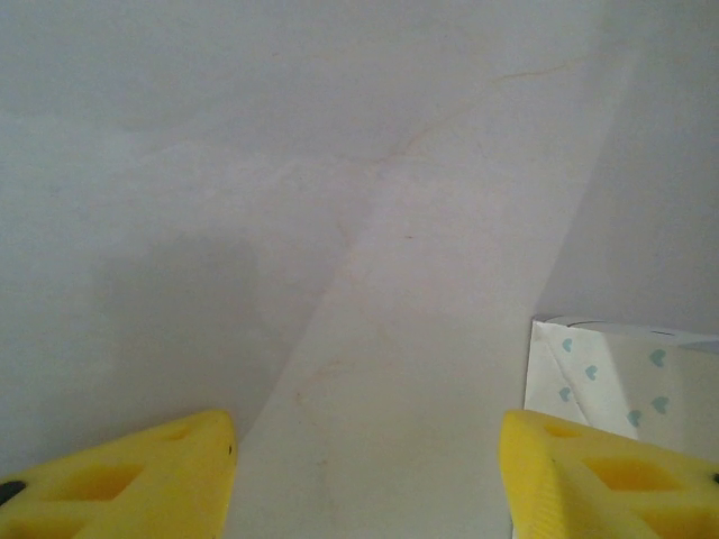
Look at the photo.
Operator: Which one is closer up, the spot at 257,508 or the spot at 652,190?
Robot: the spot at 257,508
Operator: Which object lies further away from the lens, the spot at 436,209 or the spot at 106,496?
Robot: the spot at 436,209
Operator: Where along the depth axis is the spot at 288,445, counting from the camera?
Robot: 0.099 m
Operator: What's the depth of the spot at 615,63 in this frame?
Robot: 0.140 m
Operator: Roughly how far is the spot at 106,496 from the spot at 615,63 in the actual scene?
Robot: 0.175 m
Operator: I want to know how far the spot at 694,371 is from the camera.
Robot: 0.081 m
